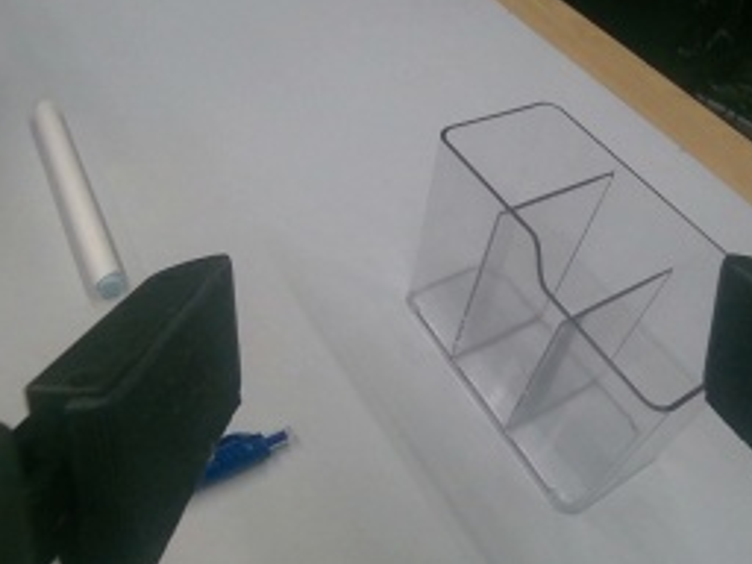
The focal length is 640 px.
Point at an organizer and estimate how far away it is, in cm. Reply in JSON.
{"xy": [586, 324], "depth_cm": 22.9}
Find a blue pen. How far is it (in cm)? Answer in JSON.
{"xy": [242, 447], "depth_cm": 24.3}
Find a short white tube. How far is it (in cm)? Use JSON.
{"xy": [86, 233], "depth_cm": 30.0}
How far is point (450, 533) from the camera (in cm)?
24.1
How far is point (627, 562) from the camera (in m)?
0.244
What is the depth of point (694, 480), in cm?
27.3
